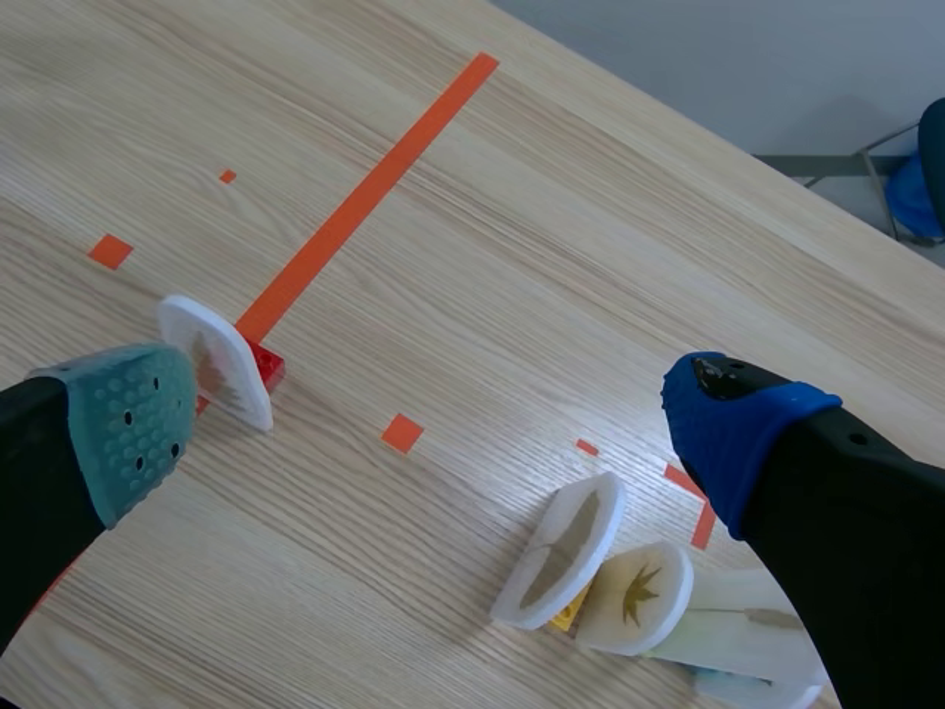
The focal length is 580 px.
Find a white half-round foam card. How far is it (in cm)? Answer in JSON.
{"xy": [569, 545], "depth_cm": 28.5}
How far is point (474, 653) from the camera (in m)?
0.320
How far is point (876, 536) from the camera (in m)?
0.070
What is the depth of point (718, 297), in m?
0.457
